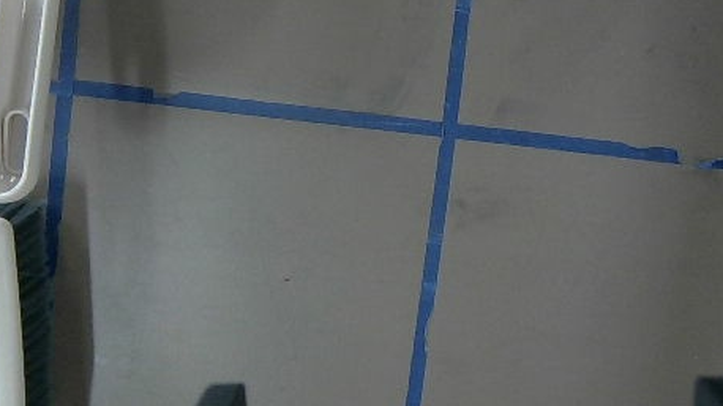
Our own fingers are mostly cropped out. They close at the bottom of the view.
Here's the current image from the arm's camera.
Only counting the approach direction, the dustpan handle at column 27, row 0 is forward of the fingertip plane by 10.6 inches.
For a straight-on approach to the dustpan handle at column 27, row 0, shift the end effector 9.2 inches left and 4.3 inches up.
